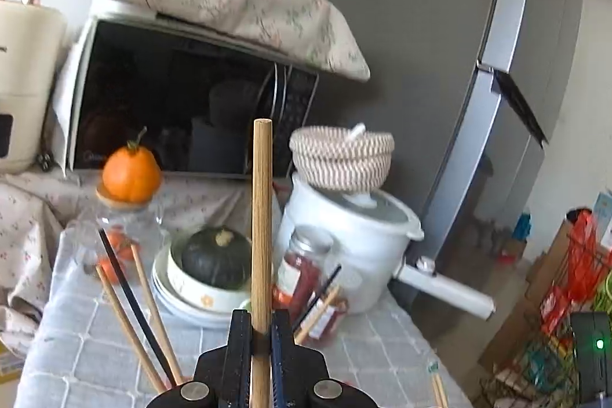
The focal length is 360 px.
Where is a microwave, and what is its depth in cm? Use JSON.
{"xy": [193, 85], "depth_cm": 55.9}
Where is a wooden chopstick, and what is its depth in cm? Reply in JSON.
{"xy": [142, 273], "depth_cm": 50.3}
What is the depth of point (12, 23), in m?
0.37
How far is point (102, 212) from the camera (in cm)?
46.0
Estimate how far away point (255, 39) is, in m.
0.55
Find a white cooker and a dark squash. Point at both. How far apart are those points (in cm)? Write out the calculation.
White cooker: at (374, 226), depth ≈ 50.7 cm
Dark squash: at (215, 255), depth ≈ 46.2 cm
Gap across the image ≈ 22.8 cm
Depth gap = 50.7 - 46.2 = 4.5 cm
Total distance = sqrt(gap across the image^2 + depth gap^2) = sqrt(22.8^2 + 4.5^2) = 23.2 cm
